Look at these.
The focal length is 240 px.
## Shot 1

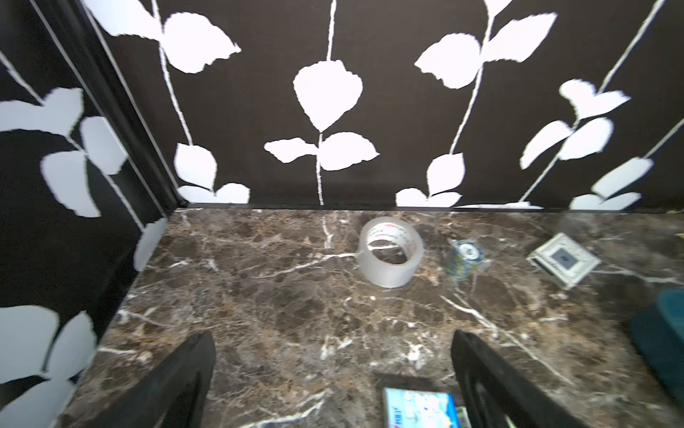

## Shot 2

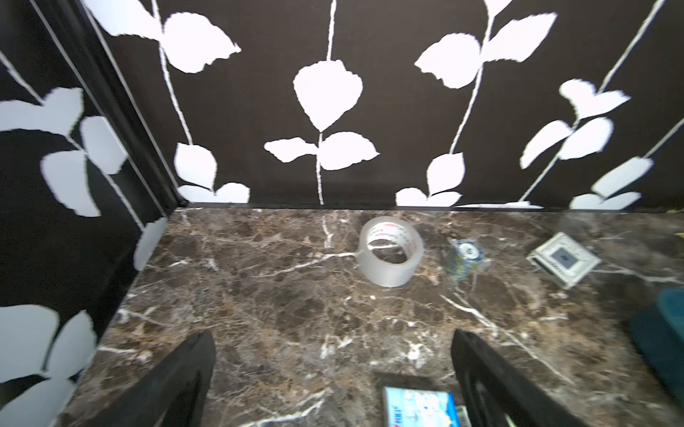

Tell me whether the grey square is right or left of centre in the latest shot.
right
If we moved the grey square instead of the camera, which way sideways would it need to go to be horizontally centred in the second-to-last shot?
left
